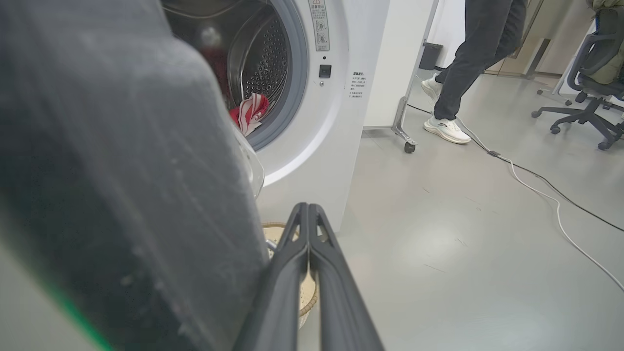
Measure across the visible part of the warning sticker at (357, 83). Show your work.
True size: about 4.3 cm
Opposite edges: (355, 97), (360, 71)
Size in pixels = sqrt((360 - 355)^2 + (97 - 71)^2) = 26 px
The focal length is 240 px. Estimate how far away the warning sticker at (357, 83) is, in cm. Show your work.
Distance = focal length * true size / size in pixels = 240 * 4.3 / 26 = 39.7 cm
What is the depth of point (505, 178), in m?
1.000
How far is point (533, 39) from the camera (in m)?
2.481
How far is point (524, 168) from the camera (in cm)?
107.5
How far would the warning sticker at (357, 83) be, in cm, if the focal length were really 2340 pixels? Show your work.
Distance = focal length * true size / size in pixels = 2340 * 4.3 / 26 = 387.0 cm
